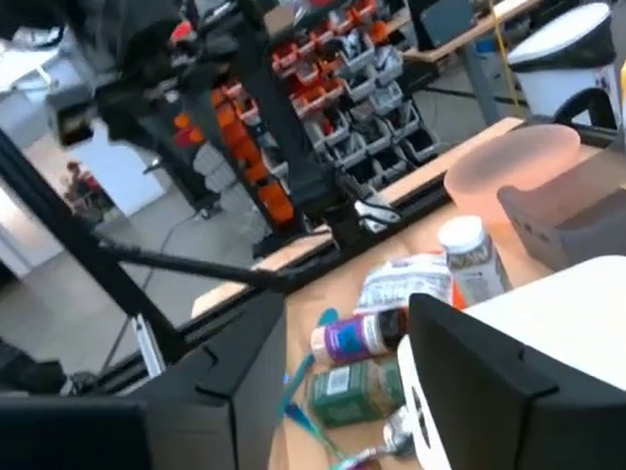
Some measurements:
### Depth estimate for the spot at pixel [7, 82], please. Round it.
Its depth is about 167 inches.

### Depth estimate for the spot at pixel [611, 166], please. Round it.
Its depth is about 19 inches.

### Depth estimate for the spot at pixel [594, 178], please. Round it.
Its depth is about 19 inches.

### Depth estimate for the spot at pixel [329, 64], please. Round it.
Its depth is about 84 inches.

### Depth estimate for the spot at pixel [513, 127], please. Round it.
Its depth is about 31 inches.

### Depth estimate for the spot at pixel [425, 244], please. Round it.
Its depth is about 25 inches.

